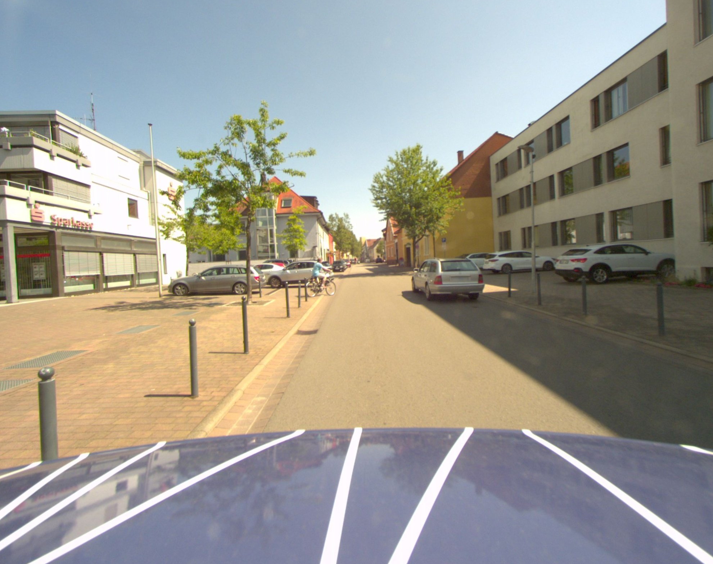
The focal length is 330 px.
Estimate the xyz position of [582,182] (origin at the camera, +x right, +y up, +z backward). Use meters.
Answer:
(13.75, 6.08, -19.57)

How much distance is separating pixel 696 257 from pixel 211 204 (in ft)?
57.9

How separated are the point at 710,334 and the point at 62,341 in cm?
1309

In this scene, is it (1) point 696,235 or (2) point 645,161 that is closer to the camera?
(1) point 696,235

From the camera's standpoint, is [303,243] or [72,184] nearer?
[72,184]

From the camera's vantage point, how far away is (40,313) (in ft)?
39.2

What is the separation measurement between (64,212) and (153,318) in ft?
35.8

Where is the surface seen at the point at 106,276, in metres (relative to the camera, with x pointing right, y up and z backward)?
(-14.50, 0.35, -19.11)

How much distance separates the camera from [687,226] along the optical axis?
11157 mm

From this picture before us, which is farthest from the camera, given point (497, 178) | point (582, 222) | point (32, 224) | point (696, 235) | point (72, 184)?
point (497, 178)

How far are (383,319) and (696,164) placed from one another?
11.8 meters

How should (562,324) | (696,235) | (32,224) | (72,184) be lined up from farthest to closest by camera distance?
(72,184), (32,224), (696,235), (562,324)

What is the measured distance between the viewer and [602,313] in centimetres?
801

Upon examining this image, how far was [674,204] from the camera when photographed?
11.4 metres

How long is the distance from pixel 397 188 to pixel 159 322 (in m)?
22.0

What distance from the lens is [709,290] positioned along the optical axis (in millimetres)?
9451

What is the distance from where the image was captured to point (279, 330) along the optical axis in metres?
8.32

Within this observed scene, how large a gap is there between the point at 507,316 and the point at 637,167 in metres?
13.8

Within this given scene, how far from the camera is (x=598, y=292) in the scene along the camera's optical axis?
11.4 m

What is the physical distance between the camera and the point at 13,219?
13735mm

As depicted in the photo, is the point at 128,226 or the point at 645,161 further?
the point at 128,226

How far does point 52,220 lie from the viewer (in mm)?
15509

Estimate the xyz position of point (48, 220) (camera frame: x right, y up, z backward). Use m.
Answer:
(-14.49, 2.94, -15.39)
